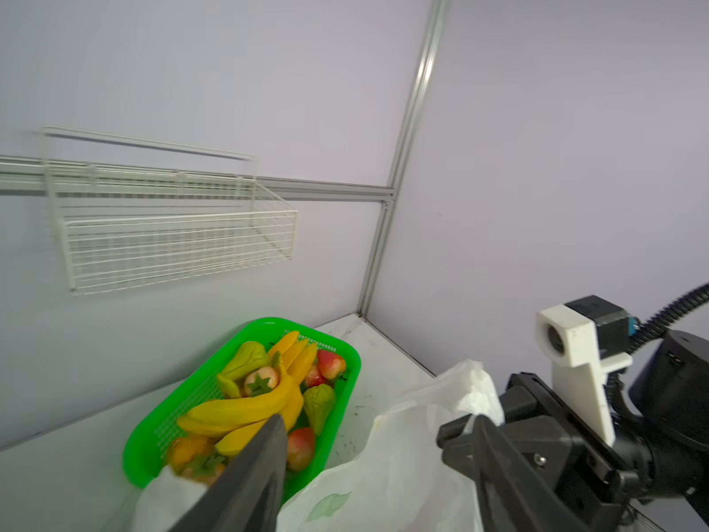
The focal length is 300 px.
### Q: lateral offset of the bag at pixel <370, 494> from the end effector's fingertips. (in centimeters)
left by 0.9

### Tell me how much farther the gripper must advance to line up with the bag at pixel <370, 494>. (in centimeters) Just the number.
10.0

### How far above or below the gripper's pointing line is the bag at pixel <370, 494> in the wrist camera image in centimeters?
down by 22.2

